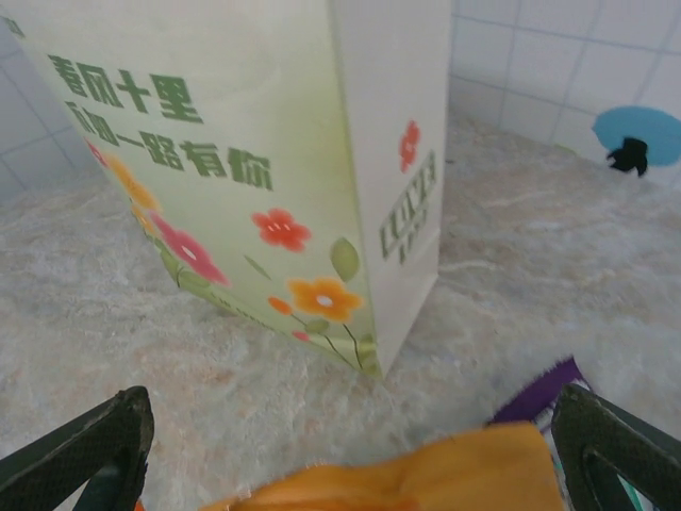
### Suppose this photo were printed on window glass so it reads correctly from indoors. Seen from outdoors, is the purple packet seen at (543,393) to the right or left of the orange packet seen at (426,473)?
left

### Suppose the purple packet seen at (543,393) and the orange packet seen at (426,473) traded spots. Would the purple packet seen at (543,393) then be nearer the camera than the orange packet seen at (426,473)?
yes

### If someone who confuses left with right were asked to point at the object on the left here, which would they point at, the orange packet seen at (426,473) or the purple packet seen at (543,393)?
the purple packet

